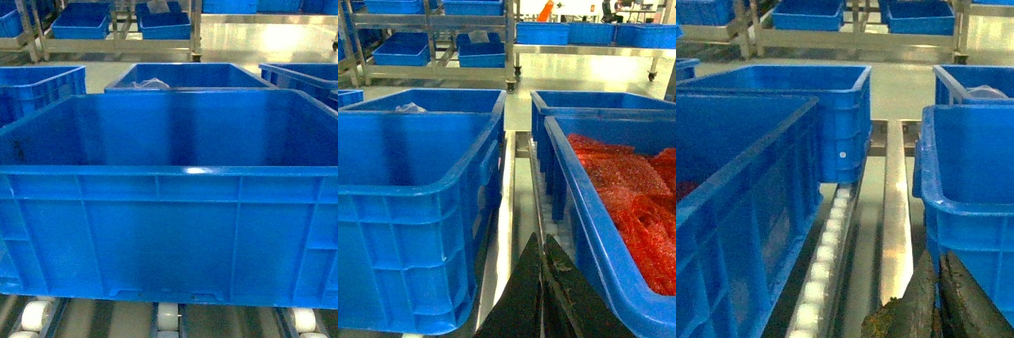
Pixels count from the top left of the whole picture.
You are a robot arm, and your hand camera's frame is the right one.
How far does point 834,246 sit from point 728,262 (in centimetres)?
22.6

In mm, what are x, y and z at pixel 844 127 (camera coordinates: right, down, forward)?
(1, -69, 637)

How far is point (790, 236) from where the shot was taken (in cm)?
47.8

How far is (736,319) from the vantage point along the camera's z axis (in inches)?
11.91

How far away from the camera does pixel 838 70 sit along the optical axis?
1.008 m

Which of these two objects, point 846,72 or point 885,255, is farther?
point 846,72

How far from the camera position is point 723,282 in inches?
11.22

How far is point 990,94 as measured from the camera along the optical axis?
2.446 ft

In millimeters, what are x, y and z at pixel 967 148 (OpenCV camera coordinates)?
(176, -29, 529)

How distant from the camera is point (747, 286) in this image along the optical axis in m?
0.338

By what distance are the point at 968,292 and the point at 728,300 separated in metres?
0.248

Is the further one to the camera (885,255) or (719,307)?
(885,255)

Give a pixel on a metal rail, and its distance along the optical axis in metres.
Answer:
(896, 220), 0.569 metres

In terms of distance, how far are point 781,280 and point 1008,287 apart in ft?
0.829

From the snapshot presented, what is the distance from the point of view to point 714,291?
0.276 m

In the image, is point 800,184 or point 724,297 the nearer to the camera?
point 724,297

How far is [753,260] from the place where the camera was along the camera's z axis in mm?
352

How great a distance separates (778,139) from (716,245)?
15.5 centimetres
